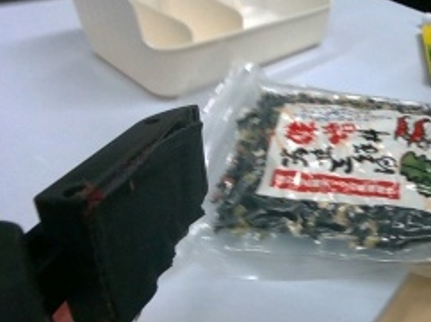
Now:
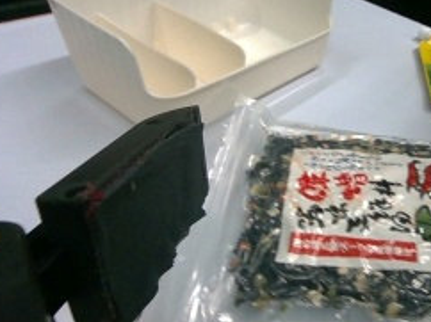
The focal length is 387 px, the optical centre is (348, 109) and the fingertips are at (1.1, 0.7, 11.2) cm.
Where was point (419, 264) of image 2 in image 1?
[402, 201]
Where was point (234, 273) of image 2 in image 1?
[215, 204]
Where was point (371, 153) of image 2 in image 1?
[361, 109]
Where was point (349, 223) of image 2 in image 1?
[333, 163]
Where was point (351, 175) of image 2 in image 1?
[339, 124]
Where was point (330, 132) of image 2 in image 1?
[323, 92]
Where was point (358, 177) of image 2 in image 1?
[346, 126]
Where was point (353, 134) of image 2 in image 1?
[346, 94]
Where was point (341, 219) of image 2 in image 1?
[325, 160]
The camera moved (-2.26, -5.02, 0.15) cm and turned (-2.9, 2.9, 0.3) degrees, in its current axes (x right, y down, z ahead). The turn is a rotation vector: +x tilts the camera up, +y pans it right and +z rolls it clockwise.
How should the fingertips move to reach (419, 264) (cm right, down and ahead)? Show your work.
Match in image 1: (402, 201)
Lens distortion: small
With the camera's turn undone = (402, 201) rotated by (2.9, -2.9, -0.3) degrees = (382, 180)
Shift in y = 180 - 264 = -84 px
Pixels from centre = 180 - 109 = 71 px
Depth = (focal length * move down - pixels from centre * move ahead) / shift = (387 * (-5.02) - 71 * 0.15) / (-84) = (-1942.74 - 10.65) / (-84) = -1953.39 / (-84) = 23.3 cm
Right of the camera = (x - centre x) * depth / focal length = (419 - 348) * 23.3 / 387 = 4.3 cm
Down from the camera = (y - centre y) * depth / focal length = (264 - 109) * 23.3 / 387 = 9.3 cm
From the fingertips = (right, down, depth) - fingertips = (4.3, 9.3, 23.3) - (1.1, 0.7, 11.2) = (3.2, 8.6, 12.1) cm
Between the fingers? no
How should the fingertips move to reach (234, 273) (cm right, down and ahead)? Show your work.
Match in image 1: (215, 204)
Lens distortion: small
With the camera's turn undone = (215, 204) rotated by (2.9, -2.9, -0.3) degrees = (195, 186)
Shift in y = 186 - 273 = -87 px
Pixels from centre = 186 - 109 = 77 px
Depth = (focal length * move down - pixels from centre * move ahead) / shift = (387 * (-5.02) - 77 * 0.15) / (-87) = (-1942.74 - 11.55) / (-87) = -1954.29 / (-87) = 22.5 cm
Right of the camera = (x - centre x) * depth / focal length = (234 - 348) * 22.5 / 387 = -6.6 cm
Down from the camera = (y - centre y) * depth / focal length = (273 - 109) * 22.5 / 387 = 9.5 cm
From the fingertips = (right, down, depth) - fingertips = (-6.6, 9.5, 22.5) - (1.1, 0.7, 11.2) = (-7.7, 8.8, 11.3) cm
Between the fingers? no
